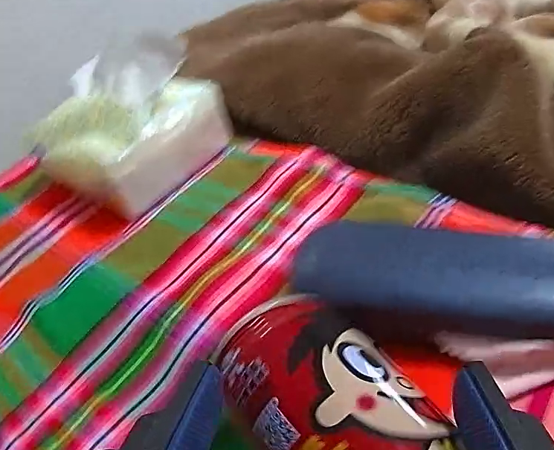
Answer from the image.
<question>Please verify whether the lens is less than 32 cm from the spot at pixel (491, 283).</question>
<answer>yes</answer>
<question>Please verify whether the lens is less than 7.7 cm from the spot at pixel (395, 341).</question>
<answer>no</answer>
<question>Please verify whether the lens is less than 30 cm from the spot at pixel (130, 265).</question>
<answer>yes</answer>
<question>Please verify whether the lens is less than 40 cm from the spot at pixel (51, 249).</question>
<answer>yes</answer>
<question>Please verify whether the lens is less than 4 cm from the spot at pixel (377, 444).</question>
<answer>no</answer>
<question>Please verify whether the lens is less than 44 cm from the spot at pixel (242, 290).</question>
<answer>yes</answer>
